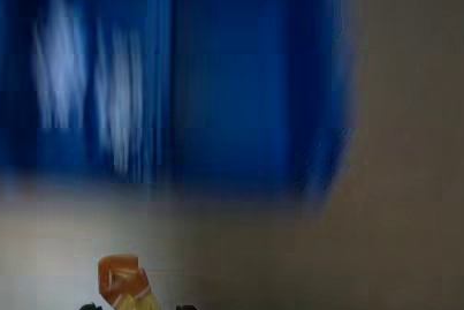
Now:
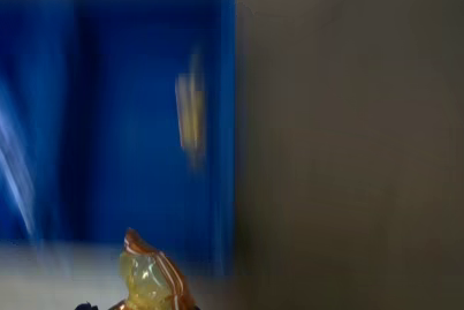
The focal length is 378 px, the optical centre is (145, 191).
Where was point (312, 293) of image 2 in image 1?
[384, 176]
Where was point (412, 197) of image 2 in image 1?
out of view
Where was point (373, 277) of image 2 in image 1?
[441, 160]
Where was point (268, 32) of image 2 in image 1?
out of view
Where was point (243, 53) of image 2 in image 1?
out of view
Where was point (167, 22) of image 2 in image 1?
out of view
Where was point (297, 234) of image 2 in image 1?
[369, 121]
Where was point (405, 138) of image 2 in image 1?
out of view
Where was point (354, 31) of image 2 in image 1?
out of view
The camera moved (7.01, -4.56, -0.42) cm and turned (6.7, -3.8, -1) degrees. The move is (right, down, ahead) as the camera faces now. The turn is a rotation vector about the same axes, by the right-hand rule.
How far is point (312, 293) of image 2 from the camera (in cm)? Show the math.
In image 1: (384, 176)
Lens distortion: small
Corrected for the turn = (384, 176) rotated by (-6.7, 3.8, 1) degrees = (421, 225)
Shift in x = 421 - 312 = 109 px
Pixels from centre = 421 - 145 = 276 px
Depth = (focal length * move right - pixels from centre * move ahead) / shift = (378 * 7.01 - 276 * (-0.42)) / 109 = (2649.78 - (-115.92)) / 109 = 2765.7 / 109 = 25.4 cm
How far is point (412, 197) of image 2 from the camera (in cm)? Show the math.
In image 1: out of view, so can't triangulate
Depth: about 25.9 cm
